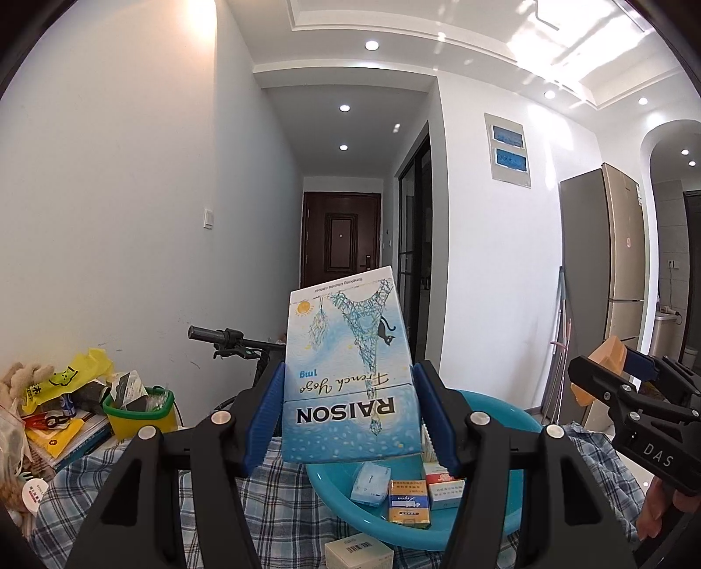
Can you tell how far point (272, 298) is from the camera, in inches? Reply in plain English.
The range from the camera to point (272, 298) is 100.9 in.
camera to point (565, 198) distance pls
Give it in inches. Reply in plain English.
The distance from the camera to point (565, 198) is 53.2 in.
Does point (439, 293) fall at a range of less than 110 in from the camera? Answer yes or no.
yes
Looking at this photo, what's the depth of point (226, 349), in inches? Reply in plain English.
From the viewpoint of this photo, point (226, 349) is 25.5 in away.
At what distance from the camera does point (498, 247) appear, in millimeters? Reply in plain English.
Point (498, 247) has a depth from the camera of 1451 mm.
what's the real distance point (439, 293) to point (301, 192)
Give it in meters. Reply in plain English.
Measured in 3D, the distance from point (439, 293) to point (301, 192) is 3.001 m.
